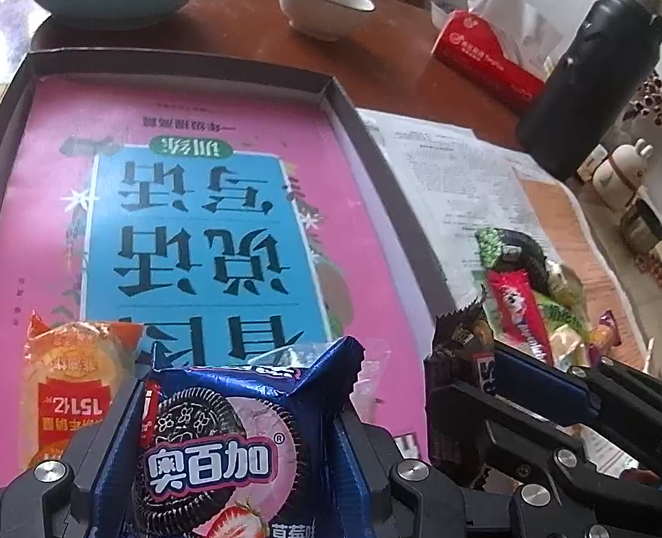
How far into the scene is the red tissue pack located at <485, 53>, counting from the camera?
Maybe 532 millimeters.
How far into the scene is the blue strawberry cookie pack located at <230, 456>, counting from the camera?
Maybe 86 millimeters.
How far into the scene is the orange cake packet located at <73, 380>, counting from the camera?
Maybe 119 millimeters.
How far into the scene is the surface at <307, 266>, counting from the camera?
Maybe 222 millimeters.
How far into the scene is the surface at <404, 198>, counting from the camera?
Maybe 242 millimeters.
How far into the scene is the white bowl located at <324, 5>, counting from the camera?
Maybe 394 millimeters.
